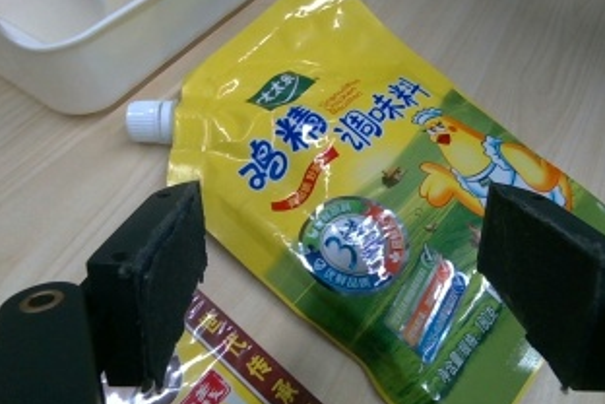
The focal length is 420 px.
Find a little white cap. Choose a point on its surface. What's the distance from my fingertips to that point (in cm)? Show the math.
Where the fingertips would meet: at (342, 210), depth ~ 11.4 cm
Little white cap: at (148, 123), depth ~ 19.3 cm
Ahead = object depth - fingertip depth = 19.3 - 11.4 = 7.9 cm
Right of the fingertips ~ -8.2 cm
Down from the fingertips ~ -3.5 cm
Total distance = sqrt(ahead**2 + right**2 + down**2) = sqrt(7.9**2 + (-8.2)**2 + (-3.5)**2) = 11.9 cm
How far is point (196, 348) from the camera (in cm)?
13.5
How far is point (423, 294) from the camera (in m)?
0.15
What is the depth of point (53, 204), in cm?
18.5
